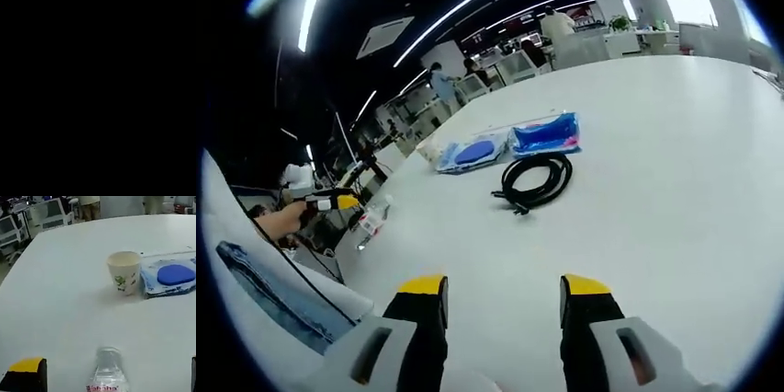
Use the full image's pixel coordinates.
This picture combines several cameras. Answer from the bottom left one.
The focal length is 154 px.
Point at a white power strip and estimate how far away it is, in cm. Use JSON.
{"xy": [173, 253], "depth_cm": 48.8}
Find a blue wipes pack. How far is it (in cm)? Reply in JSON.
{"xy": [175, 276], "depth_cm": 36.6}
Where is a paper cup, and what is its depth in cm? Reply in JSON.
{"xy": [124, 271], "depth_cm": 29.6}
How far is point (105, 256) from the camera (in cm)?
50.0
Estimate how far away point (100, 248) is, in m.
0.559
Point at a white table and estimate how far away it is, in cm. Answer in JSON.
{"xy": [63, 301], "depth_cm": 34.5}
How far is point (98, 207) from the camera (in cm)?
244.6
